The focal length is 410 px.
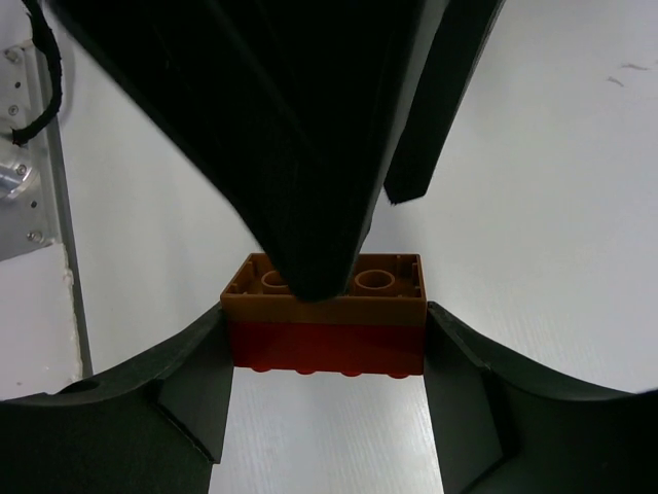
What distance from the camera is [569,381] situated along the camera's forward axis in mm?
77

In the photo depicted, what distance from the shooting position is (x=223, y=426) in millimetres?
123

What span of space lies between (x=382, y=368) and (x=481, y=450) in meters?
0.05

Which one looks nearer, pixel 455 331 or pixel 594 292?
pixel 455 331

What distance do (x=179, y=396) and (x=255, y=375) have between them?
0.24m

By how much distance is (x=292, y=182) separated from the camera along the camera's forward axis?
7.5 cm

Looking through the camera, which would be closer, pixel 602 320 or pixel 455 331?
pixel 455 331

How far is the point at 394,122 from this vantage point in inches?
2.51

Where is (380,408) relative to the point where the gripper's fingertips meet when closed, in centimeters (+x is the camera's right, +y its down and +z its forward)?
(3.6, 9.3, 14.9)

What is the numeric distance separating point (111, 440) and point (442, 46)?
0.12 m

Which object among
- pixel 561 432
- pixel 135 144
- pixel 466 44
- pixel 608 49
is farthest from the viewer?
pixel 135 144

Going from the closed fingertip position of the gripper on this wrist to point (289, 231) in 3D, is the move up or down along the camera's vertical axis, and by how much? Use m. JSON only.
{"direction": "up", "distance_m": 0.026}

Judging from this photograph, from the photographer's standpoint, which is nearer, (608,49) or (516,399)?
(516,399)

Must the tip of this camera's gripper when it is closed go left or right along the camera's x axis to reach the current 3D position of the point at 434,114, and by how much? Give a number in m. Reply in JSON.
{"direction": "right", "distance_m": 0.032}

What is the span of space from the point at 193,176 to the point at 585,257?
0.32m

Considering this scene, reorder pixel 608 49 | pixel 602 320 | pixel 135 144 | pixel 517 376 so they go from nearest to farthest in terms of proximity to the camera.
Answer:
pixel 517 376 < pixel 602 320 < pixel 608 49 < pixel 135 144

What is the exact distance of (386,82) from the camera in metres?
0.06

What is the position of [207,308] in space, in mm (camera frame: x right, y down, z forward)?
(-105, 45, 327)

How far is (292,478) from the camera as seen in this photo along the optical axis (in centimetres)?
30.0

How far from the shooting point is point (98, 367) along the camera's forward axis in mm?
334

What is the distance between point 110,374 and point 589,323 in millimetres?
305

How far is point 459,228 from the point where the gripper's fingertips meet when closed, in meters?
0.19

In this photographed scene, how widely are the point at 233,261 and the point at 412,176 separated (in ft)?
0.73

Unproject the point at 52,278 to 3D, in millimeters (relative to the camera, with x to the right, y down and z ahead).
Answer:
(-245, 23, 345)

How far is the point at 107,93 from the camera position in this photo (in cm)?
36.9

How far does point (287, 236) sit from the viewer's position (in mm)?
83

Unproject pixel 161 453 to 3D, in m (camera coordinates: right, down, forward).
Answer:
(-0.034, 0.039, 0.078)
